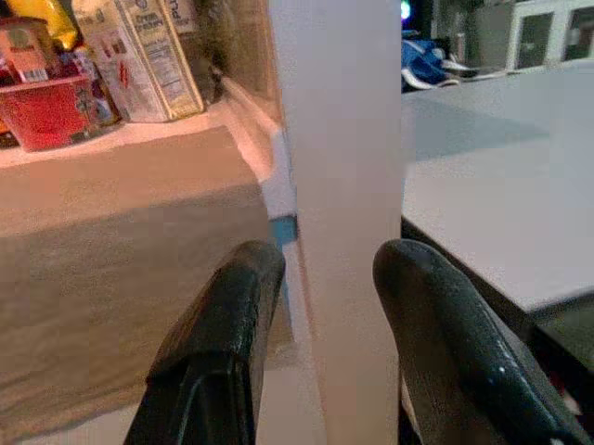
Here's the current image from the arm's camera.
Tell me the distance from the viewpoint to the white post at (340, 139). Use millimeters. 288 mm.
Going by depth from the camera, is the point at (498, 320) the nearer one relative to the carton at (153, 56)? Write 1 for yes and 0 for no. 1
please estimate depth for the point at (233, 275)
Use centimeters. 7.8 cm.
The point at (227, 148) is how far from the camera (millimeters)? 385 mm.
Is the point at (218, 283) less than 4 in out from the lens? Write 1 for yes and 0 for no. 1
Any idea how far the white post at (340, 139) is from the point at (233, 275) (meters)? 0.227 m.
